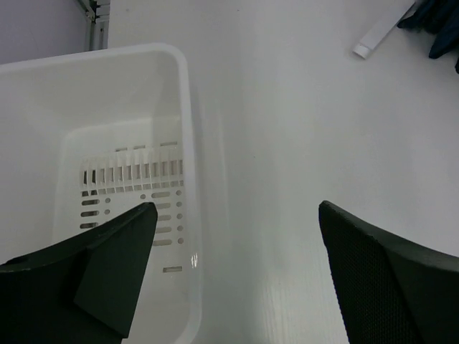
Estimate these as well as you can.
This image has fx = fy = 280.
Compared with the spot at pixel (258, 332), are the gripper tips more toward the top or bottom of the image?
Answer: Top
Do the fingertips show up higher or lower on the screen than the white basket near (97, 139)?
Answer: Lower
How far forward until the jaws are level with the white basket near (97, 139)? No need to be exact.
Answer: 27 cm
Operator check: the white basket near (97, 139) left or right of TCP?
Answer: Left
